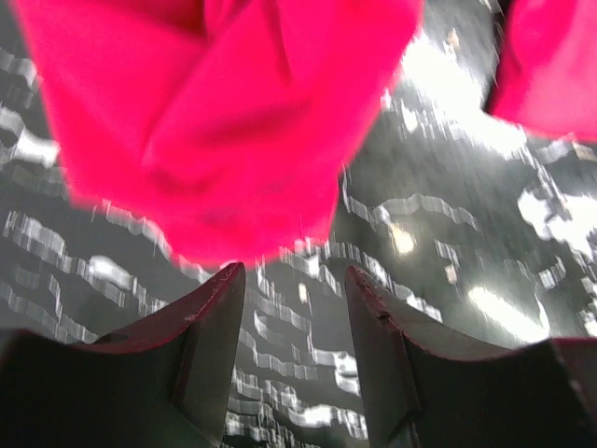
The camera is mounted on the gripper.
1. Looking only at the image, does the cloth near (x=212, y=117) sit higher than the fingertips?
yes
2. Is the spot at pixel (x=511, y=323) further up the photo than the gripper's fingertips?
no
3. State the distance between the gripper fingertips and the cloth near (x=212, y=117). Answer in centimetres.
7.7 cm
